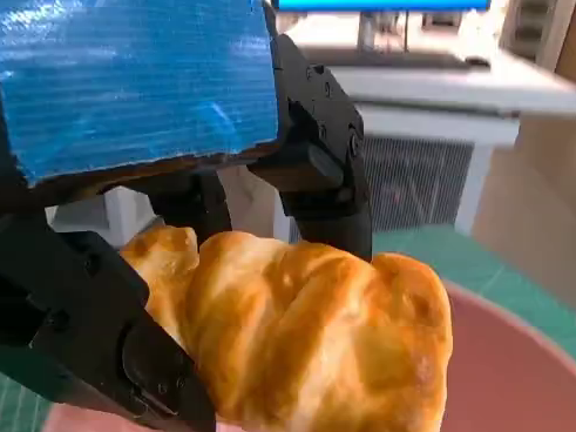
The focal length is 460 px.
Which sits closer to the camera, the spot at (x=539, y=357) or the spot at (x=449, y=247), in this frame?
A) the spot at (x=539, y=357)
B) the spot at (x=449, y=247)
A
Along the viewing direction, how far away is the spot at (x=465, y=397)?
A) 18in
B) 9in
B
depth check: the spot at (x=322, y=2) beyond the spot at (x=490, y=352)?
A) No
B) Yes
B
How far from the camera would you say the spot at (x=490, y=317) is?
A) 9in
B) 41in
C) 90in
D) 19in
A
